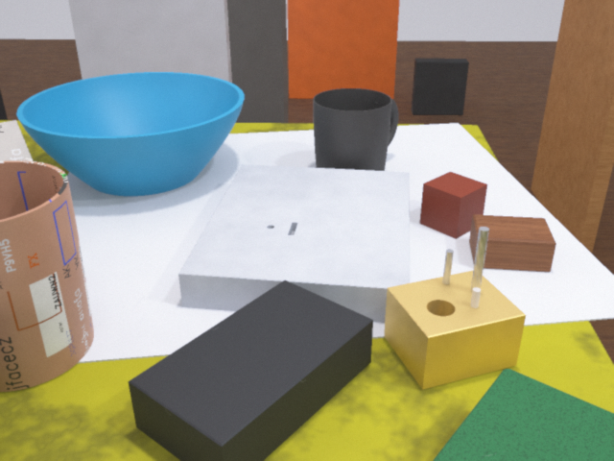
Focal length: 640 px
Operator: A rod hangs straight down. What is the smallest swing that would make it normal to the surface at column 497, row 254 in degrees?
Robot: Approx. 90 deg
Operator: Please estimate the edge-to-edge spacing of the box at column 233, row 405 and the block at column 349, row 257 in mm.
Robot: Approx. 7 mm
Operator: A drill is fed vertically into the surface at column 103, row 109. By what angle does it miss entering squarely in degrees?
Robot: Approx. 57 deg
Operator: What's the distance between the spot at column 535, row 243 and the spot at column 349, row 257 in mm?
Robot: Approx. 140 mm
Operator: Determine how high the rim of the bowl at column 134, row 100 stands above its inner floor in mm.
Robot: Approx. 67 mm
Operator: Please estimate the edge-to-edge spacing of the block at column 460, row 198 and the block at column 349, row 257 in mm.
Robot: Approx. 11 mm
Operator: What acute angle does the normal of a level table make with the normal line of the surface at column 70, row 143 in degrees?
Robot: Approx. 71 deg
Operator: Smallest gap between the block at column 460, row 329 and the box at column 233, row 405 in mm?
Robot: Approx. 19 mm
